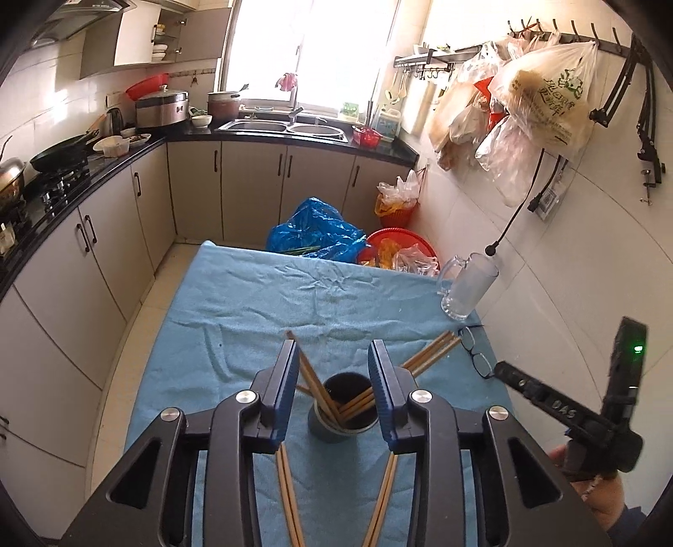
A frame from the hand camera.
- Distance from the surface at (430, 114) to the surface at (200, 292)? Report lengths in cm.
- Looks like 134.7 cm.
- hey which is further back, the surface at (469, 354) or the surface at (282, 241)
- It's the surface at (282, 241).
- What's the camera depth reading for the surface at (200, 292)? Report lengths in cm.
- I'd say 46.5 cm.
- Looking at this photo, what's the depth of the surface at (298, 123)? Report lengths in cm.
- Depth: 146.7 cm.
